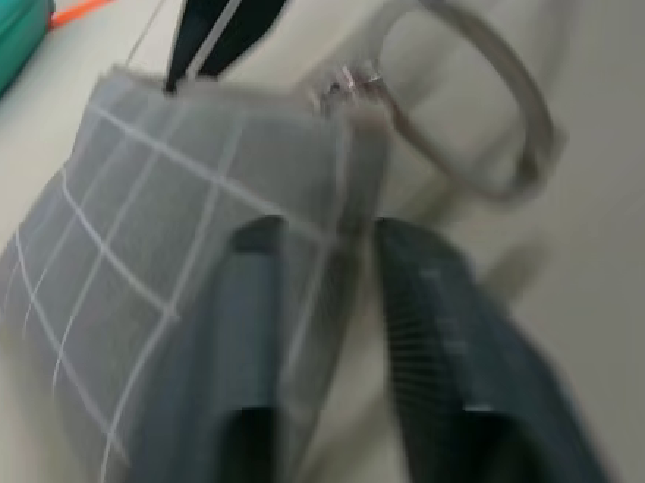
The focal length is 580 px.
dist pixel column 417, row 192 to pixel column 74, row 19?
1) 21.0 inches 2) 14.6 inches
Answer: 1) 21.0 inches
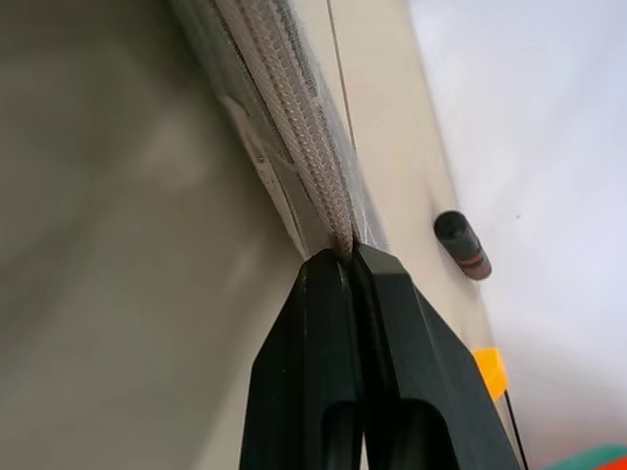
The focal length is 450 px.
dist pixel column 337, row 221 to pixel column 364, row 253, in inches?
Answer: 0.3 inches
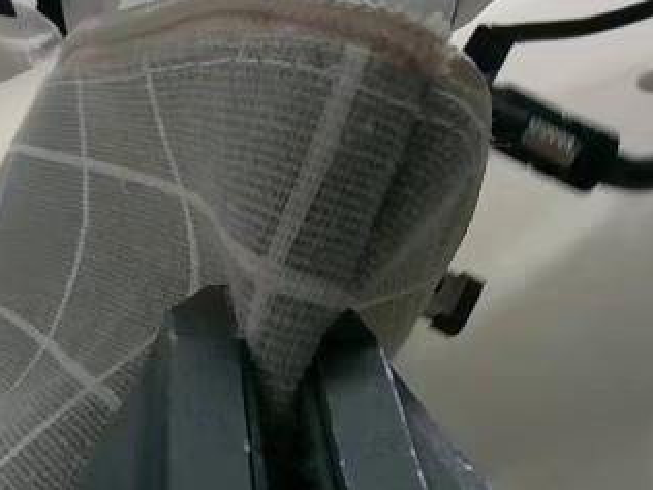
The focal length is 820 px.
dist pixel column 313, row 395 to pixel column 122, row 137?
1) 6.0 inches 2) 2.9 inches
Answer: 2) 2.9 inches
